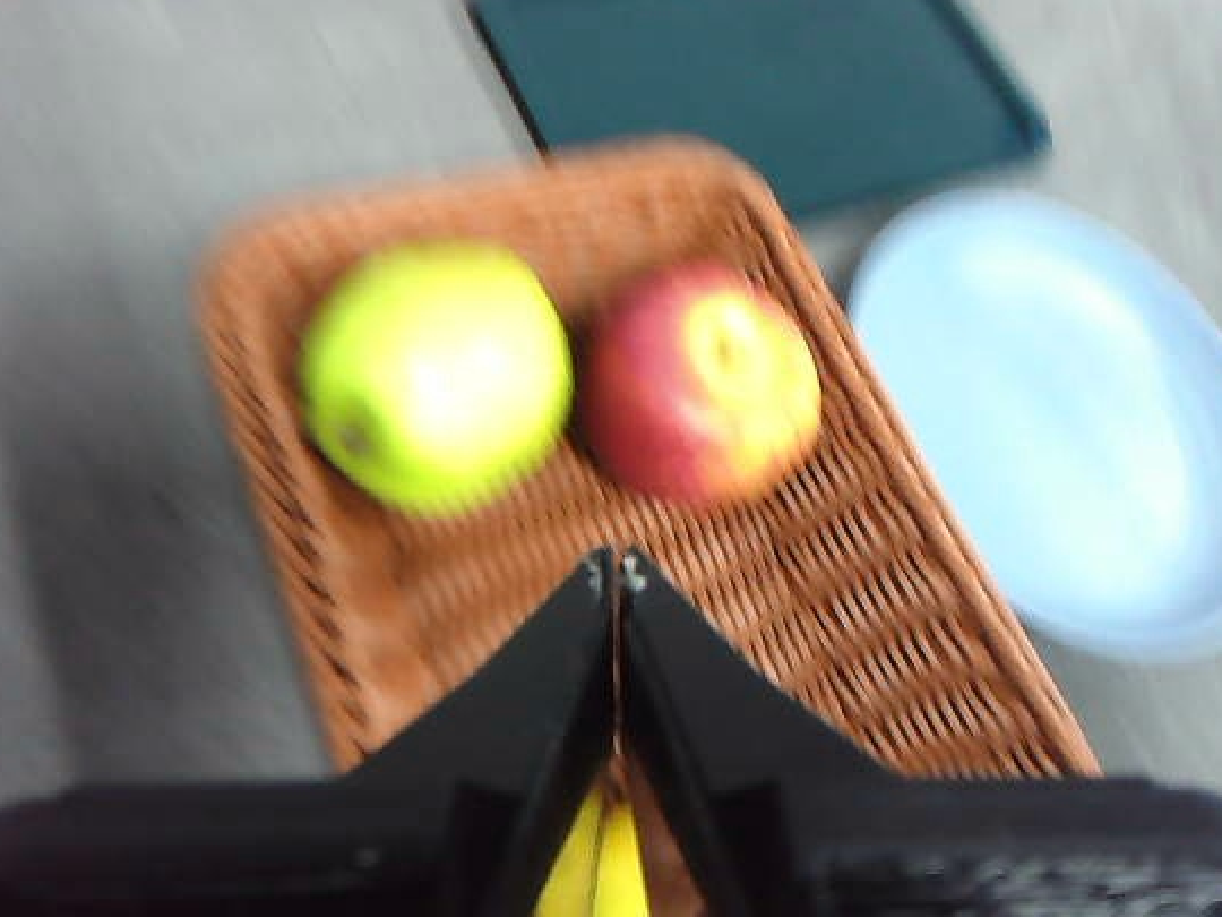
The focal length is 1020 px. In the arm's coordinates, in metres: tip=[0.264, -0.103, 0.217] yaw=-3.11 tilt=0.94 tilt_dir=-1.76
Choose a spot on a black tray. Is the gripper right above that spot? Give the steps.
Black tray: at (770, 69)
Spot straight below the gripper: (422, 848)
Error right in the picture ≈ 0.130 m
Error up in the picture ≈ 0.336 m
Picture right, in the arm's axes = (cos(yaw), sin(yaw)) = (cos(-3.11), sin(-3.11)) = (-1.000, -0.032)
Picture up, in the arm's axes = (-sin(yaw), cos(yaw)) = (0.032, -1.000)
Move = error right × picture right + error up × picture up = 0.130 × (-1.000, -0.032) + 0.336 × (0.032, -1.000) = (-0.119, -0.340) m
Target = tip + move = (0.264, -0.103) + (-0.119, -0.340) = (0.145, -0.443) m
Length of the move = √((-0.119)² + (-0.340)²) = 0.360 m
Lined up (within 0.02 m)? 0.360 ≥ 0.02, so no
